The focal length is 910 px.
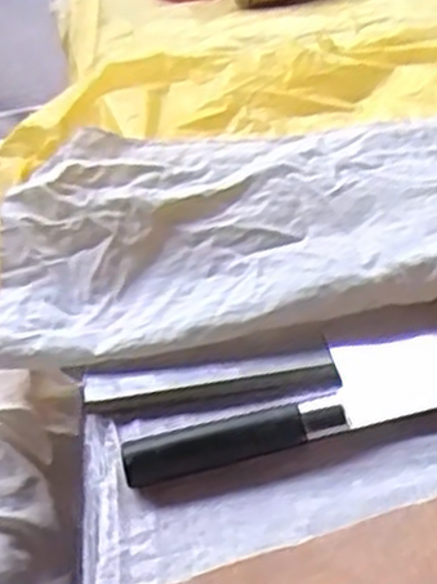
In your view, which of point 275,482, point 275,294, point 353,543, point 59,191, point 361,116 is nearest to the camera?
point 353,543

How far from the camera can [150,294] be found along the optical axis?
22.16 inches

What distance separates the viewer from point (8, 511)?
0.56m

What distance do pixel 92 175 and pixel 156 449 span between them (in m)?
0.20

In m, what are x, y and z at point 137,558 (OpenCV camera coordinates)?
(-0.038, 0.128, 0.457)

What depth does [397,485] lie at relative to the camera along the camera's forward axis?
467 millimetres

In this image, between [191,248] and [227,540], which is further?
[191,248]

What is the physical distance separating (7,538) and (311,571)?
0.21 metres

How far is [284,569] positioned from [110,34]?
0.59 metres

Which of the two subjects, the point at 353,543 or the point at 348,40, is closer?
the point at 353,543

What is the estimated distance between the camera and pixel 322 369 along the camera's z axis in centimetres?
52.2

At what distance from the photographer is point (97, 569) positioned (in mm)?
456

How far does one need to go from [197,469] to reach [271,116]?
29.0 centimetres

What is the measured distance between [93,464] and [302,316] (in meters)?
0.14

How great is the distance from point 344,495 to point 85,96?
370 mm

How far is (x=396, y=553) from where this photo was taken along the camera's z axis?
418mm

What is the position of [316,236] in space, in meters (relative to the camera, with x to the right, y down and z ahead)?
(0.061, -0.035, 0.563)

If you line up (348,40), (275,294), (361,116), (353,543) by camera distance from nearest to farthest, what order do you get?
1. (353,543)
2. (275,294)
3. (361,116)
4. (348,40)

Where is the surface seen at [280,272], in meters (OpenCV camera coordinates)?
(0.037, -0.012, 0.544)

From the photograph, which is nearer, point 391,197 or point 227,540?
point 227,540

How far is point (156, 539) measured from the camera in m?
0.46

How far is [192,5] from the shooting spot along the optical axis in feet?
3.03

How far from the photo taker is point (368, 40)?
74.5cm
